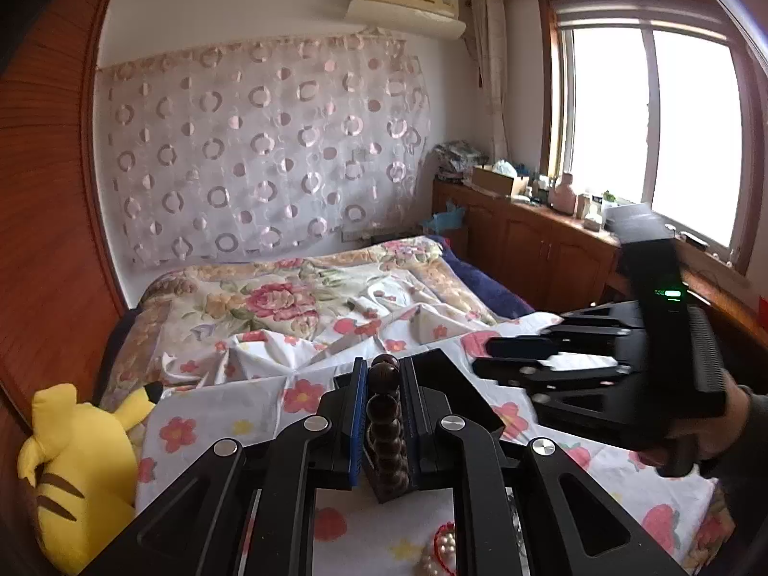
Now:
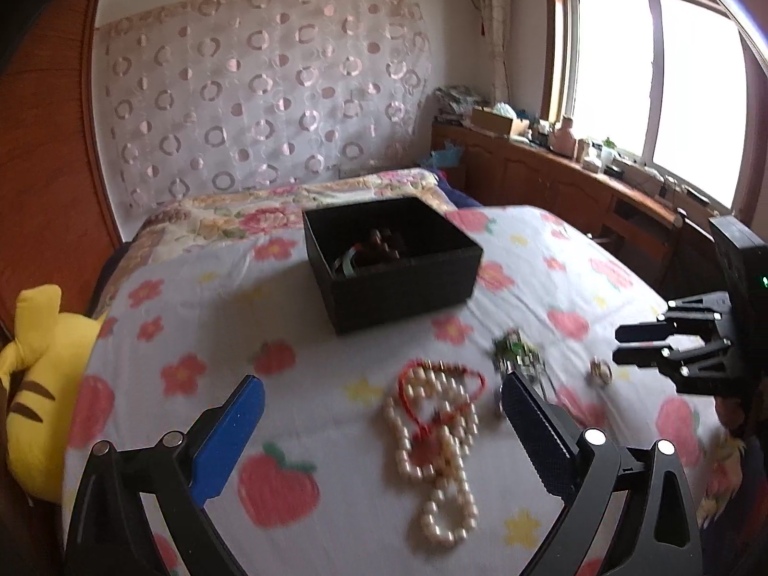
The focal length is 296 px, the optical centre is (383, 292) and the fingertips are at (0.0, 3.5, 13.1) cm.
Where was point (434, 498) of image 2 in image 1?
out of view
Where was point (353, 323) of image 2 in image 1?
[392, 494]
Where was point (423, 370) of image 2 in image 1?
[453, 533]
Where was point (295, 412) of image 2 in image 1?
[354, 570]
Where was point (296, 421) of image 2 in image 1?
out of view
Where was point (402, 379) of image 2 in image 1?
[436, 542]
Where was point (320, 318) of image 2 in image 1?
[363, 488]
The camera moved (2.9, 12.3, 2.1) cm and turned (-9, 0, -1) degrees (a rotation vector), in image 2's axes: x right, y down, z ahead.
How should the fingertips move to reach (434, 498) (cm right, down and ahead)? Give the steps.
In image 1: out of view, so can't triangulate
Depth by eye ≈ 13.5 cm
Right of the camera ≈ 2.8 cm
Down from the camera ≈ 11.5 cm
From the fingertips = (right, down, depth) − fingertips = (2.8, 11.5, 13.5) − (0.0, 3.5, 13.1) = (2.8, 8.0, 0.4) cm
Between the fingers? no
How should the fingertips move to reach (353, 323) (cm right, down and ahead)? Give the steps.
In image 1: (392, 494)
Lens distortion: too large to triangulate
Depth by eye ≈ 22.6 cm
Right of the camera = (x − centre x) × depth ÷ focal length = (353 − 383) × 22.6 ÷ 296 = -2.3 cm
Down from the camera = (y − centre y) × depth ÷ focal length = (323 − 292) × 22.6 ÷ 296 = 2.4 cm
From the fingertips = (right, down, depth) − fingertips = (-2.3, 2.4, 22.6) − (0.0, 3.5, 13.1) = (-2.3, -1.1, 9.5) cm
Between the fingers? no
